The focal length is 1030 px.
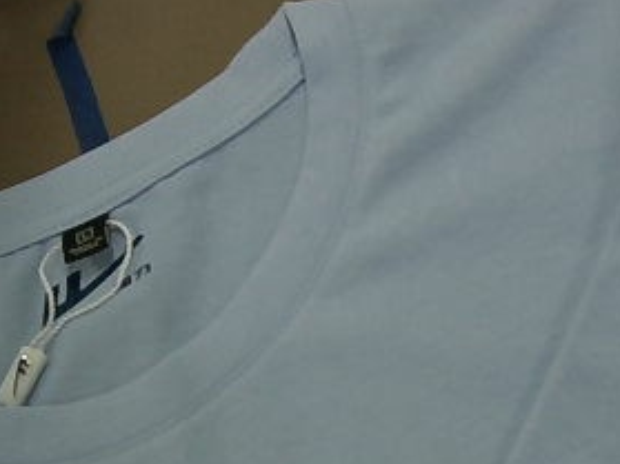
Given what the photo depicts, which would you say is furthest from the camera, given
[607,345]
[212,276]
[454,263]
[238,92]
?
[238,92]

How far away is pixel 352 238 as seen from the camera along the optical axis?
280mm

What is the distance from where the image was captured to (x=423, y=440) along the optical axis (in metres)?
0.249

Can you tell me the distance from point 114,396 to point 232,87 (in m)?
0.101

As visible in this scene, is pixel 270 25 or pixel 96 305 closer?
pixel 96 305

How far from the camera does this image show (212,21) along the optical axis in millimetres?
331

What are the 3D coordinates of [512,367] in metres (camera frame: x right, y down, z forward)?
(0.049, 0.033, 0.250)

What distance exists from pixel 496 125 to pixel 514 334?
6.1 cm

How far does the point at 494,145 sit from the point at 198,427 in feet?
0.359

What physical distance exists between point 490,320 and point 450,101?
0.067m

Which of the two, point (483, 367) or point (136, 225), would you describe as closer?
point (483, 367)

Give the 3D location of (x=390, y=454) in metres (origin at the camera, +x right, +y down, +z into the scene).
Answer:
(0.020, 0.055, 0.250)

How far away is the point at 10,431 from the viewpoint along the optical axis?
11.20 inches

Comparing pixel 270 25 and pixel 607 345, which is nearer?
pixel 607 345

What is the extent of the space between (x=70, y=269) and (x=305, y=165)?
0.077 m

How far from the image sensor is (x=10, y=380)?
0.957ft

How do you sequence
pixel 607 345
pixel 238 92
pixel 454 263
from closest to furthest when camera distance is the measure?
pixel 607 345
pixel 454 263
pixel 238 92

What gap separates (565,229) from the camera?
0.262m

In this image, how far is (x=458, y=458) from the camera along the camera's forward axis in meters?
0.244

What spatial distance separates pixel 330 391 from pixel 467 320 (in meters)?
0.039

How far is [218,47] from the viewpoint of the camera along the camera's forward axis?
32.6 cm

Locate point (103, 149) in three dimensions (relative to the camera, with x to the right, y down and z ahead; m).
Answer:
(-0.064, -0.025, 0.320)

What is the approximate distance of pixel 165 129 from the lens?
317mm
